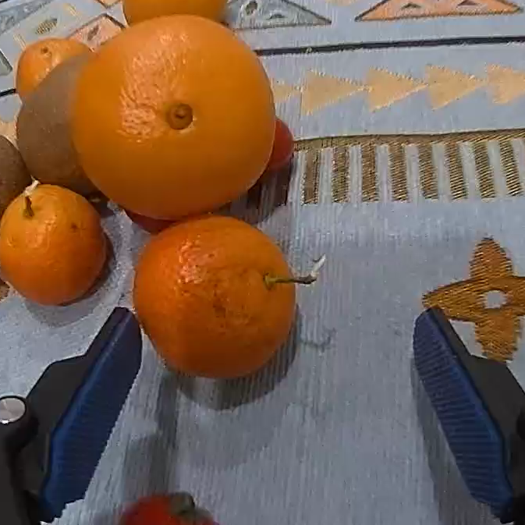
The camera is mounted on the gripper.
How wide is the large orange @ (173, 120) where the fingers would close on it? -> 5.5 centimetres
